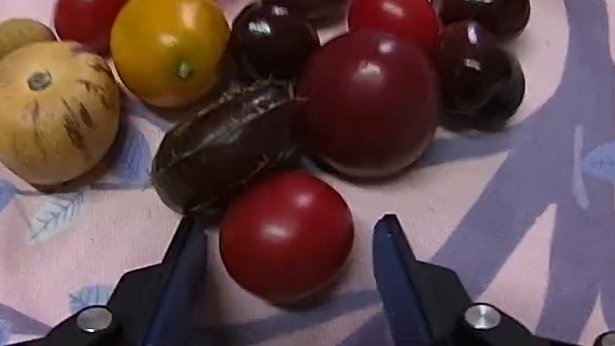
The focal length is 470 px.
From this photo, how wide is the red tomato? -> Probably around 3.2cm.
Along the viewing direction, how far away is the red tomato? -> 10.2cm.
